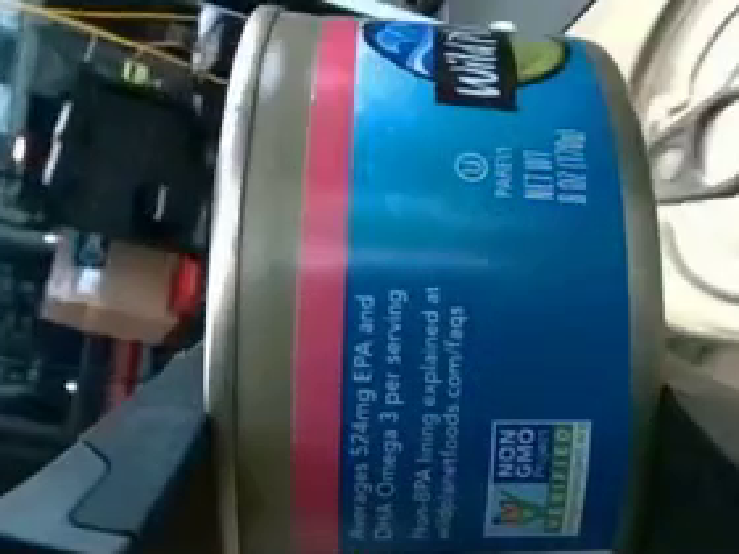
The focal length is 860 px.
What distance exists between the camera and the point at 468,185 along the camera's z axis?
83mm

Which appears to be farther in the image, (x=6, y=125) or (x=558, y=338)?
(x=6, y=125)

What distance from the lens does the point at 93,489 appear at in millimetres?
66

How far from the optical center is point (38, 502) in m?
0.064

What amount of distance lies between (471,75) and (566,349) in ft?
0.101

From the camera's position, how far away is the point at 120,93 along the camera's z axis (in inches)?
92.61

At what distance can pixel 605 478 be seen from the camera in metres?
0.085

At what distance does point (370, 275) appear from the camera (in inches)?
3.17

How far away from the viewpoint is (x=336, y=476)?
83 mm

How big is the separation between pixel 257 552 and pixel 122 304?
2.313 meters

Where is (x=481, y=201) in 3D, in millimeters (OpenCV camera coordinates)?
(11, -7, 83)

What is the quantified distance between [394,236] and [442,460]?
0.86 inches

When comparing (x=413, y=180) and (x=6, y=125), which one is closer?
(x=413, y=180)

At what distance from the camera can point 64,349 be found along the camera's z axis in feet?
11.815

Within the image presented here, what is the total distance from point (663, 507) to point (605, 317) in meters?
0.019

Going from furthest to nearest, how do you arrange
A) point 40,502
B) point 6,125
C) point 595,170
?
1. point 6,125
2. point 595,170
3. point 40,502

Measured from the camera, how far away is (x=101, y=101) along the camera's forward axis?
90.99 inches

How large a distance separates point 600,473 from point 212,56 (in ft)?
8.757

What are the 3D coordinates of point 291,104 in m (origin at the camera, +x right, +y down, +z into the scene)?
(-0.008, -0.018, 0.087)

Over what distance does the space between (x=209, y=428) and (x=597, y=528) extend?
1.57 inches

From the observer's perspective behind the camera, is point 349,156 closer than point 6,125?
Yes

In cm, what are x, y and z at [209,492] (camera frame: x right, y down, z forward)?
(-1.3, 1.8, 7.2)

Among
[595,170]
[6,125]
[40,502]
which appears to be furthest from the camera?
[6,125]
